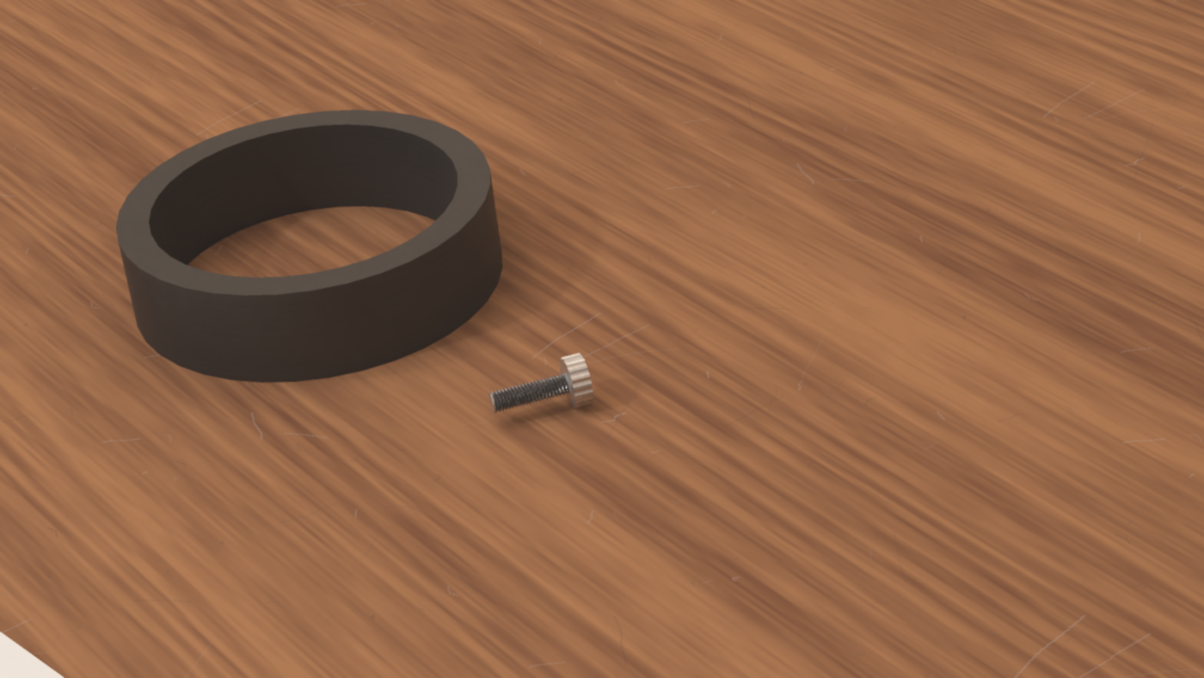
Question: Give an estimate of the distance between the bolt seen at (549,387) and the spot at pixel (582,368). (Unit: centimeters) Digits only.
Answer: 0.9

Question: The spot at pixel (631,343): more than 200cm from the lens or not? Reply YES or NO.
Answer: NO.

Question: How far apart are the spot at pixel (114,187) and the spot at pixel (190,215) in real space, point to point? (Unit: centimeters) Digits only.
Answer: 5.2

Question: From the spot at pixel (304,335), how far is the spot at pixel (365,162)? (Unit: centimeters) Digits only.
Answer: 8.2

